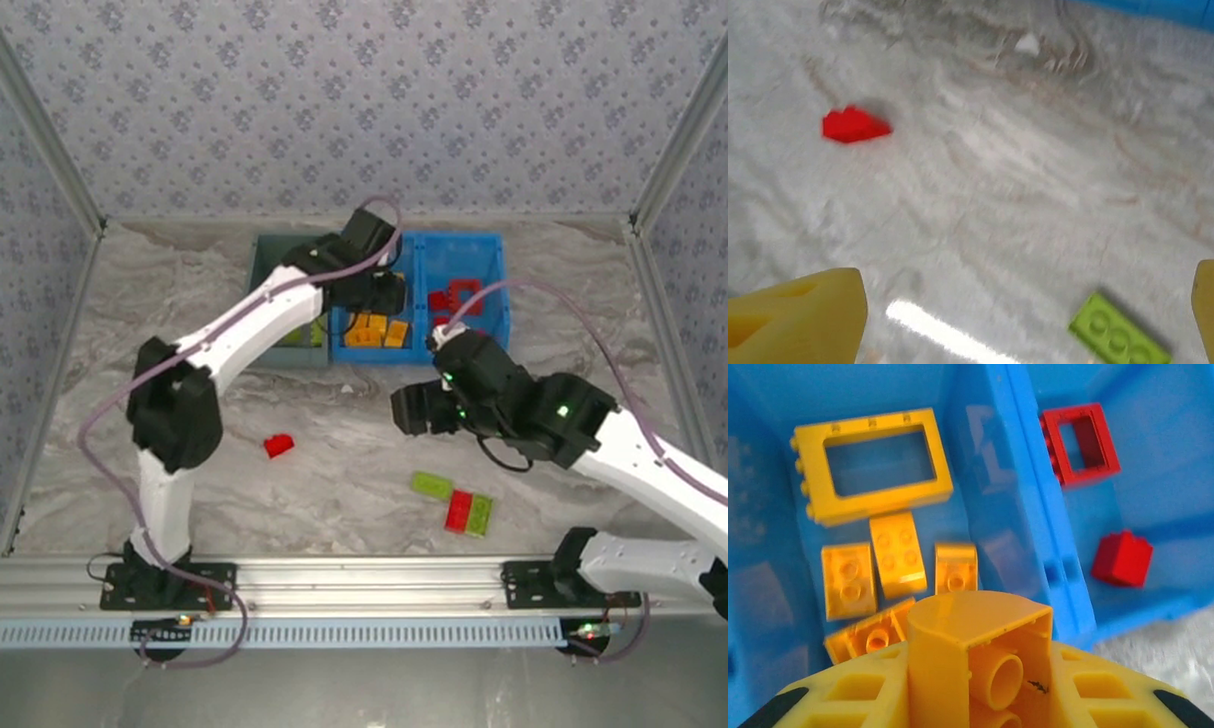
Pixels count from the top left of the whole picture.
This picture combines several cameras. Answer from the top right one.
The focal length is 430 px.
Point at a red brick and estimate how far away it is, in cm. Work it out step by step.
Pixel: (852, 125)
Opposite edges: (821, 123), (889, 123)
Size in the image = 889 − 821 = 68 px
True size ≈ 5.4 cm
Distance = focal length × true size ÷ size in the image = 430 × 5.4 ÷ 68 = 34.1 cm
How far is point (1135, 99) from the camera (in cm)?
32.5
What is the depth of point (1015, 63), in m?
0.358
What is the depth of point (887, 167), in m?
0.365
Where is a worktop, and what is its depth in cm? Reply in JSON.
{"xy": [1055, 144], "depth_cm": 33.2}
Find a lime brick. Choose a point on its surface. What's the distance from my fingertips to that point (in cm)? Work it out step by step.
Where the fingertips would meet: at (1028, 284), depth ≈ 9.3 cm
Lime brick: at (1121, 338), depth ≈ 28.0 cm
Ahead = object depth − fingertip depth = 28.0 − 9.3 = 18.7 cm
Right of the fingertips ≈ 6.3 cm
Down from the fingertips ≈ 10.7 cm
Total distance = √(ahead² + right² + down²) = √(18.7² + 6.3² + 10.7²) = 22.4 cm
